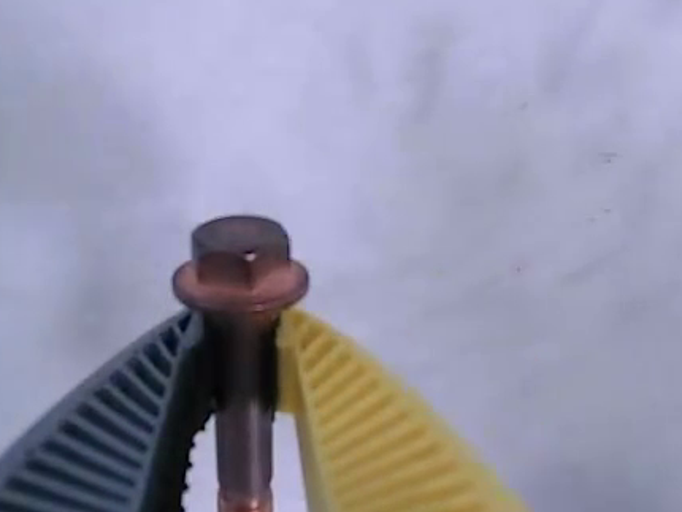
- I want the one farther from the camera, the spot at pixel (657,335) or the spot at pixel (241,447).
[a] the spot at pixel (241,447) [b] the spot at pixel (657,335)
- b
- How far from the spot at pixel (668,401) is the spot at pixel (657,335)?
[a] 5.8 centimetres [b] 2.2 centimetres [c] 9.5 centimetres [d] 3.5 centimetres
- b
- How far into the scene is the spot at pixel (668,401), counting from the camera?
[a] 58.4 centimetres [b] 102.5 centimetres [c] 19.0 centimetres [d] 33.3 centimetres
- c
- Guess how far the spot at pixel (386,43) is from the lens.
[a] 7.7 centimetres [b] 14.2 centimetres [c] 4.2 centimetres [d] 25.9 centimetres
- b
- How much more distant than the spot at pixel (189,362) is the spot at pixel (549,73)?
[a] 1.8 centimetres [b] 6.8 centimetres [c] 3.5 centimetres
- c
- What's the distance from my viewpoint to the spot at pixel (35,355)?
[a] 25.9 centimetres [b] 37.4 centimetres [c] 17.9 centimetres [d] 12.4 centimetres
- c
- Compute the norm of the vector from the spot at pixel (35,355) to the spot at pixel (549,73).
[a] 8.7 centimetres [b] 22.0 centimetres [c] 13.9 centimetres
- c
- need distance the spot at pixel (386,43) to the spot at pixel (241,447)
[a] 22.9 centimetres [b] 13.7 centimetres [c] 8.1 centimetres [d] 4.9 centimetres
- c
